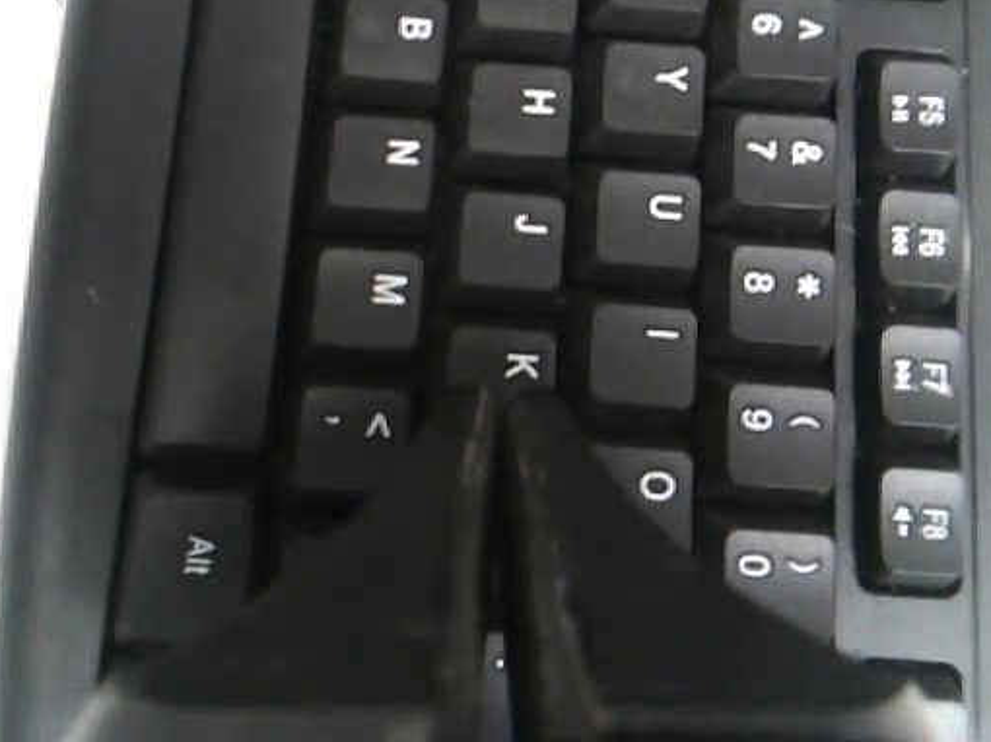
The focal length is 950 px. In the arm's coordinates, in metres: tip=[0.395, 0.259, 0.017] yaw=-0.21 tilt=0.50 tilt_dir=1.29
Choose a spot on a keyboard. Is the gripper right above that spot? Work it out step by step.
Keyboard: pixel (624, 109)
Spot straight below the gripper: (494, 495)
Error right in the picture ≈ 0.018 m
Error up in the picture ≈ 0.054 m
Picture right, in the arm's axes = (cos(yaw), sin(yaw)) = (cos(-0.21), sin(-0.21)) = (0.978, -0.208)
Picture up, in the arm's axes = (-sin(yaw), cos(yaw)) = (0.208, 0.978)
Move = error right * picture right + error up * picture up = 0.018 * (0.978, -0.208) + 0.054 * (0.208, 0.978) = (0.029, 0.049) m
Target = tip + move = (0.395, 0.259) + (0.029, 0.049) = (0.424, 0.308) m
Distance to move = sqrt(0.029^2 + 0.049^2) = 0.057 m
Lined up (within 0.02 m)? 0.057 >= 0.02, so no
